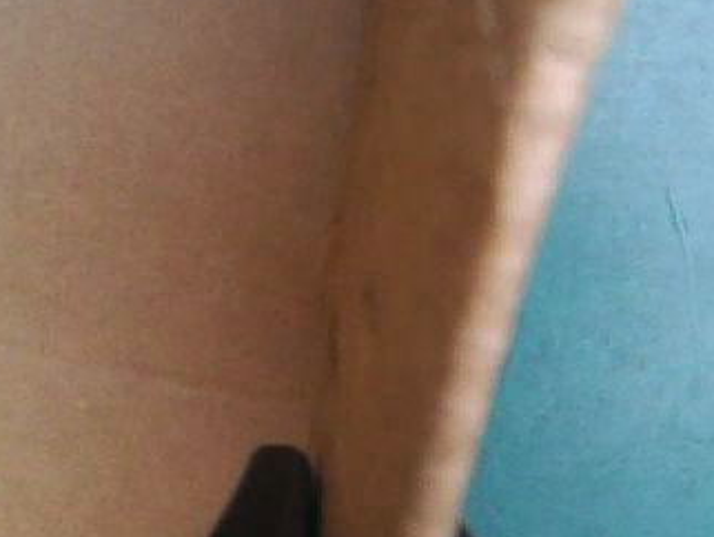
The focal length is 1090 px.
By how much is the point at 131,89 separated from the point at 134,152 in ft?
0.034

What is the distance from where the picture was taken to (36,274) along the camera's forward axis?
19.0 centimetres

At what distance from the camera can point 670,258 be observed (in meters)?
0.186

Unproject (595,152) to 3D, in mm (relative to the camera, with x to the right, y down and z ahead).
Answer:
(39, -19, 182)

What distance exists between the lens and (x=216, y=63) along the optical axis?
0.180 meters

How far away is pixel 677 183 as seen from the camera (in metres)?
0.183

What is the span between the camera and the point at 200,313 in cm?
19.0

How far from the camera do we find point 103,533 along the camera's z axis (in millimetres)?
201

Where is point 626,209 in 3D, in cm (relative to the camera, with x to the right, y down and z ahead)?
(4.5, -1.0, 18.5)

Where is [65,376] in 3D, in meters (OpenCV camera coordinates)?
(-0.052, 0.019, 0.194)

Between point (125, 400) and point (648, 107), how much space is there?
0.103m

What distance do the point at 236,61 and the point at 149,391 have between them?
0.198 ft

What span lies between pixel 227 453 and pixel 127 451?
18mm

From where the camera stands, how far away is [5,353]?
193 mm

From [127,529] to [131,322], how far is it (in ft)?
0.129

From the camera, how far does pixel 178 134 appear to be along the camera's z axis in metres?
0.183

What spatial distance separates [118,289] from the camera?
0.190 m

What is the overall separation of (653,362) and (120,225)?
3.72 inches
